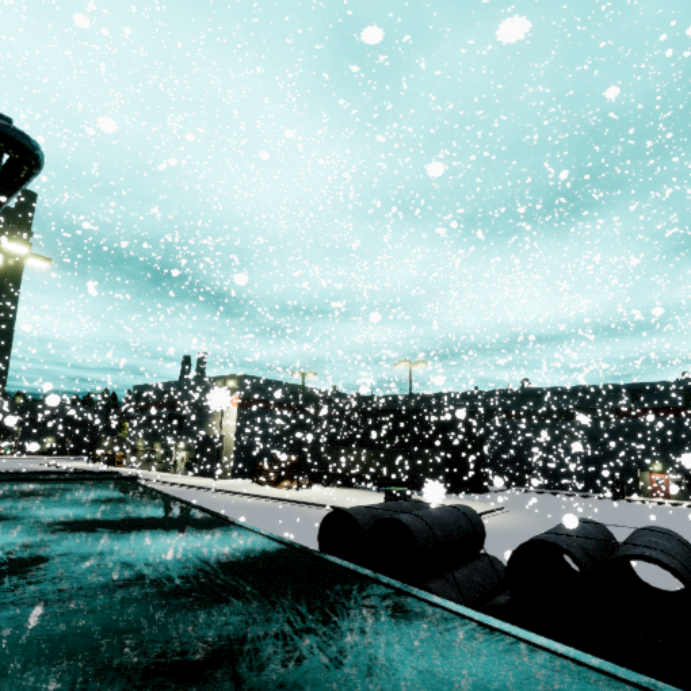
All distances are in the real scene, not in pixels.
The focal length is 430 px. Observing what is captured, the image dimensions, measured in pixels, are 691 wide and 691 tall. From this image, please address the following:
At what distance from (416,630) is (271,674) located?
1.34 feet

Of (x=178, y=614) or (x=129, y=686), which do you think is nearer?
(x=129, y=686)

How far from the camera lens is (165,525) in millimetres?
2346

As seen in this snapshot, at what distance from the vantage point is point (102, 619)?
1100 millimetres

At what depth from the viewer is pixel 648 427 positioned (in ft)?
136

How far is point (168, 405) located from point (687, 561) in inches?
2206

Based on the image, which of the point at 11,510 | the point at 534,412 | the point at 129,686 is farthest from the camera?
the point at 534,412

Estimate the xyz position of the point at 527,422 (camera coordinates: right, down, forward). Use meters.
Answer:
(20.46, 8.73, 48.44)

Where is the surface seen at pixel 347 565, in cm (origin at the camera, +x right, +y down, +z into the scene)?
(1, 85, 166)

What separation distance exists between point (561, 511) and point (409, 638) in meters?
35.7

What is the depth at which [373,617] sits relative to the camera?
1.18m

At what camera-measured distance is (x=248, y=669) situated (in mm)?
882

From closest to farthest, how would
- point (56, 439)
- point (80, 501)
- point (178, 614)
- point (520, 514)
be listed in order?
point (178, 614) → point (80, 501) → point (520, 514) → point (56, 439)

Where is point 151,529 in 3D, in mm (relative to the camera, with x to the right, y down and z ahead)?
(-999, 951, 2225)

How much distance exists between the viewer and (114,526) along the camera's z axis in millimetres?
2261

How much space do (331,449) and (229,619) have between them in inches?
1787

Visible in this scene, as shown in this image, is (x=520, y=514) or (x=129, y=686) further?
(x=520, y=514)

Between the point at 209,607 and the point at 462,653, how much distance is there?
0.69 m

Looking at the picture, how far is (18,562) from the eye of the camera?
156 centimetres

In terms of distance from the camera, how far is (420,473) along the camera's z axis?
38.6 meters

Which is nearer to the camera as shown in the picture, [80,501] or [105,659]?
[105,659]

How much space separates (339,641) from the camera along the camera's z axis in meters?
1.02

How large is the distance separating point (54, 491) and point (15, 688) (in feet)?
11.1
